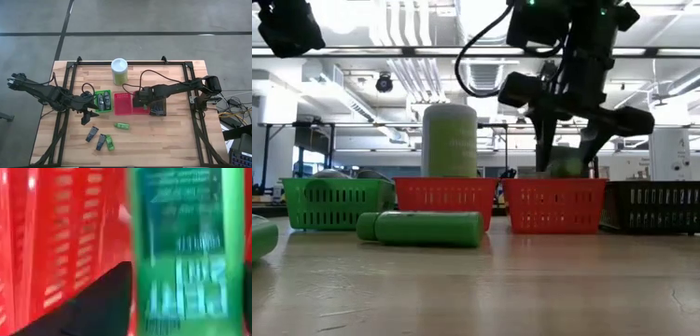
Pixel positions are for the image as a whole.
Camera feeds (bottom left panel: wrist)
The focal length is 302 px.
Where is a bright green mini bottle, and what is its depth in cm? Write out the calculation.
Position in the image: (185, 200)
Opposite edges: (133, 247), (244, 247)
Span in the image = 244 − 133 = 111 px
Real span ≈ 3.5 cm
Distance from the camera = focal length × real span ÷ span in the image = 302 × 3.5 ÷ 111 = 9.5 cm
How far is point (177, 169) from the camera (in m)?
0.088
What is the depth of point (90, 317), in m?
0.066
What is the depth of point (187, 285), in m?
0.089
